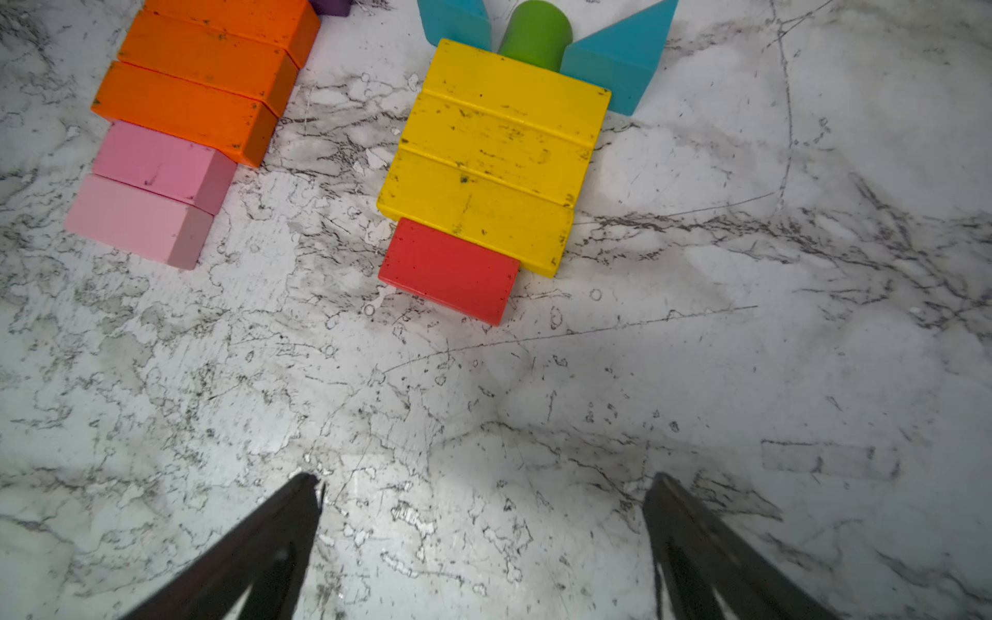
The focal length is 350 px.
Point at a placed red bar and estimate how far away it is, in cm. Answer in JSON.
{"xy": [449, 272], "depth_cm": 16.1}
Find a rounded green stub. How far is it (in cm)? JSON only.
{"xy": [536, 31], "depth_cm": 17.5}
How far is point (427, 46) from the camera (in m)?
0.197
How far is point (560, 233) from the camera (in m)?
0.160
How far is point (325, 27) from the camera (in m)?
0.201
